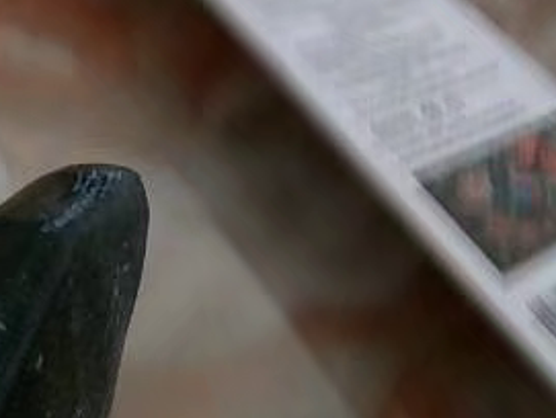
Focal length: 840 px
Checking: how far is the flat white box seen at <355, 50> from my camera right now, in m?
Approx. 0.193 metres

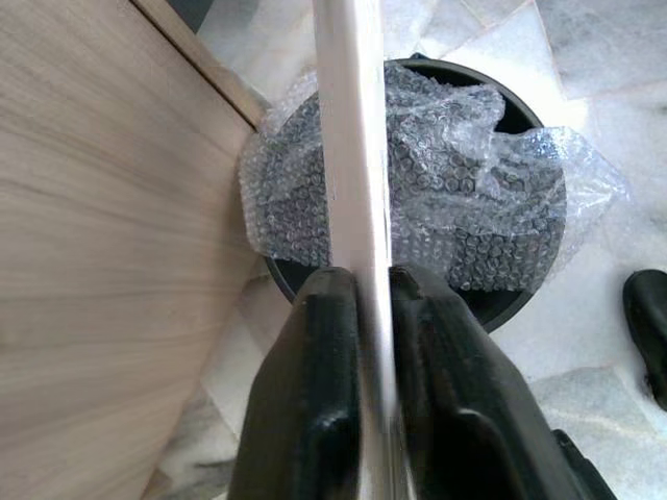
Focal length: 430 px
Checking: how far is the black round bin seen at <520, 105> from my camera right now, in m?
Approx. 0.395 metres

